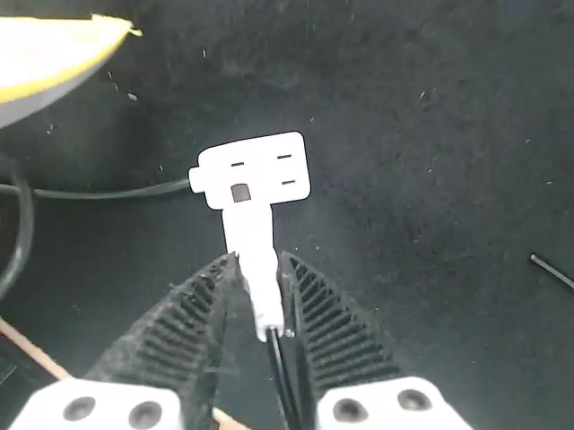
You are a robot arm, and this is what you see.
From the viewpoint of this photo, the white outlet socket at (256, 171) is 18cm away.
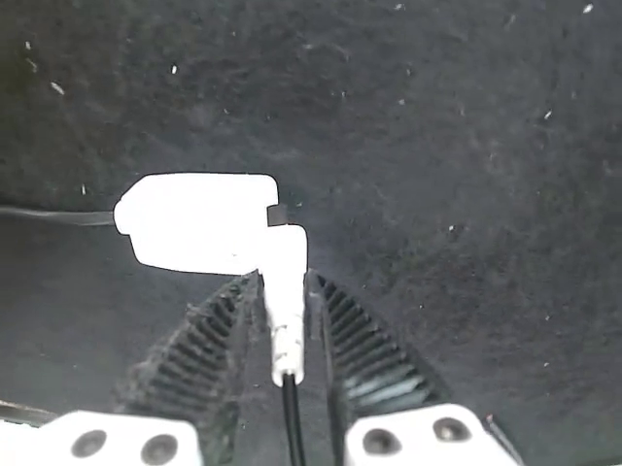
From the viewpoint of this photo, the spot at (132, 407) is 8cm away.
